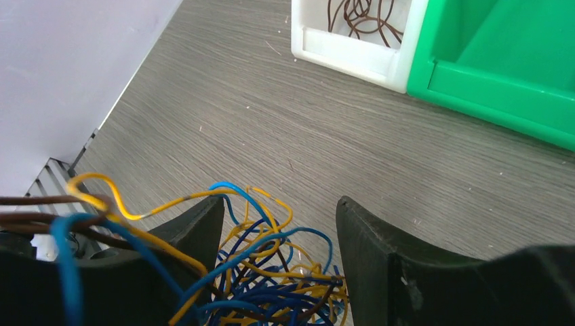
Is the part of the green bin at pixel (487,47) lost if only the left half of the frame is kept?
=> yes
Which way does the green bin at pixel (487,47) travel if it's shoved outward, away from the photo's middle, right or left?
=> right
